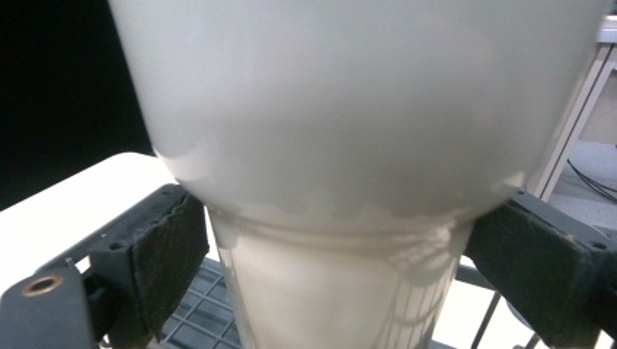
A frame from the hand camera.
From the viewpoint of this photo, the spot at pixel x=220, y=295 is 23.0 centimeters away.
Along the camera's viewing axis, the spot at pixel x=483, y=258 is 8.5 centimeters out.
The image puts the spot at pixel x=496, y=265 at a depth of 8.1 centimeters.
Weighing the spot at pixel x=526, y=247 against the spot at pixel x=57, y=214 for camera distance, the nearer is the spot at pixel x=526, y=247.
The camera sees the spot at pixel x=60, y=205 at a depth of 37.6 centimeters.
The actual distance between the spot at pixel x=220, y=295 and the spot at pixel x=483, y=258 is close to 19.4 centimeters.
